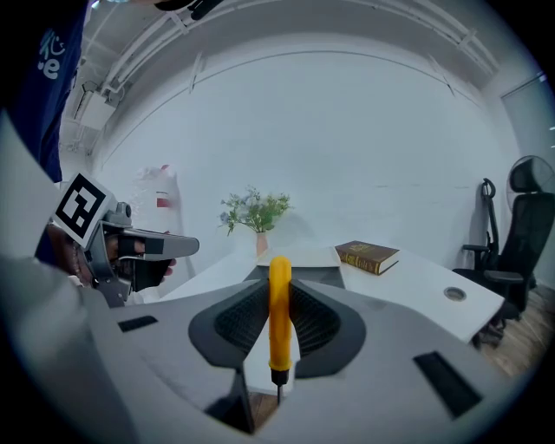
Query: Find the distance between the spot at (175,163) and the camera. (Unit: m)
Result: 0.802 m
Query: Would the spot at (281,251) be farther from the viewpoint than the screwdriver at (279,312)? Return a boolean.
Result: True
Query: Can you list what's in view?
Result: Two grippers, a yellow-handled screwdriver, a vase of flowers, a thick brown book, a white desk, a black office chair, a hand and a black-and-white marker tag.
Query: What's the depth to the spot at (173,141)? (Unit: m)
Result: 0.796 m
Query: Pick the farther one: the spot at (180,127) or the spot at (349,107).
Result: The spot at (180,127)
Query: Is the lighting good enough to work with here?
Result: Yes, bright and even.
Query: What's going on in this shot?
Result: A gripper is holding a yellow-handled screwdriver upright in front of a white desk, with a second gripper held by a hand off to the left.
